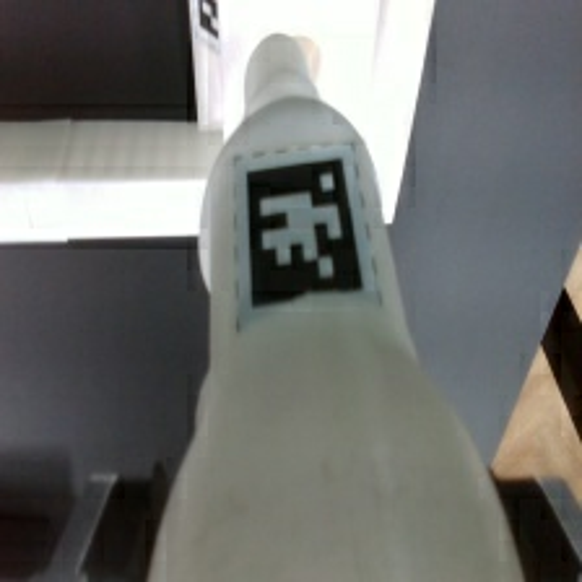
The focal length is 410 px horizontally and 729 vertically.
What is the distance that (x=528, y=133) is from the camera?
25.5cm

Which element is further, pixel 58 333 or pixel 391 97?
pixel 58 333

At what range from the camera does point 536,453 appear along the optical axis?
1.706 m

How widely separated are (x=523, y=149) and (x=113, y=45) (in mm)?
241

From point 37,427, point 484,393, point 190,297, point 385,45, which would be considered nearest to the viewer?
point 385,45

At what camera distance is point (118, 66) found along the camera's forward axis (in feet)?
0.675

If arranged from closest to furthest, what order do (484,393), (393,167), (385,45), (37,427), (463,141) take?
(385,45) → (393,167) → (463,141) → (37,427) → (484,393)

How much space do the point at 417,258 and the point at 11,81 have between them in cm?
24.5

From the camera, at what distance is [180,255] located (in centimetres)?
25.8

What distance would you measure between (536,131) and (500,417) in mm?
182

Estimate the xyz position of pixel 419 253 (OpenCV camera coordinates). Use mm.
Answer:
(86, -13, 285)

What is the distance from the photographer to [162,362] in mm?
295

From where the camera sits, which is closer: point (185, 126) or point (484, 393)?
point (185, 126)

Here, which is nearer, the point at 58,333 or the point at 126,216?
the point at 126,216

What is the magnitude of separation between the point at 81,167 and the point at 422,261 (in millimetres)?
213

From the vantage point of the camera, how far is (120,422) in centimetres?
31.5

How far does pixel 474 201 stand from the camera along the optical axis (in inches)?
10.71

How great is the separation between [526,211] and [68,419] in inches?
13.31

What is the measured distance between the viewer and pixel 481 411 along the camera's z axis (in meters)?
0.378

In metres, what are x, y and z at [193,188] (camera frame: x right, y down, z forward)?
(-0.050, -0.027, 0.203)

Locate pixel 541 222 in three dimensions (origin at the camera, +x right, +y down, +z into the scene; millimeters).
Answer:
(172, -25, 288)

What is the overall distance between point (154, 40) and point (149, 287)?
96mm

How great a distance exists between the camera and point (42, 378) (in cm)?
28.5
